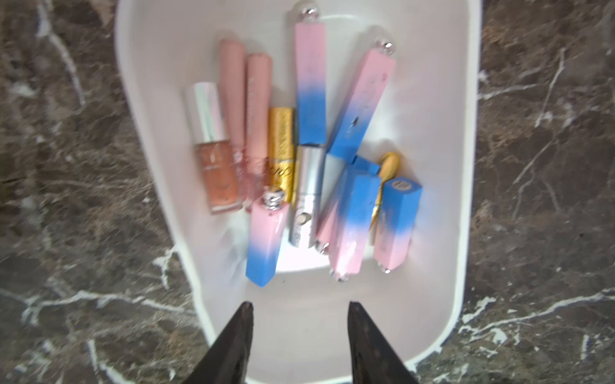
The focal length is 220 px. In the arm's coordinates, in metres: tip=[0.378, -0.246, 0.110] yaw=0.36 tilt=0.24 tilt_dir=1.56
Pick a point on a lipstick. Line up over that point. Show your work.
Lipstick: pixel (376, 66)
Spot straight below the gripper: (292, 235)
Gap right in the picture: about 0.057 m
Gap up in the picture: about 0.112 m
Picture right, in the arm's axes = (cos(yaw), sin(yaw)) = (cos(0.36), sin(0.36)) = (0.936, 0.352)
Picture up, in the arm's axes = (-sin(yaw), cos(yaw)) = (-0.352, 0.936)
Move = gap right * picture right + gap up * picture up = 0.057 * (0.936, 0.352) + 0.112 * (-0.352, 0.936) = (0.014, 0.125) m
New position = tip + move = (0.378, -0.246) + (0.014, 0.125) = (0.392, -0.121) m
Distance to move = sqrt(0.014^2 + 0.125^2) = 0.126 m
Already lined up (within 0.02 m)? 0.126 >= 0.02, so no
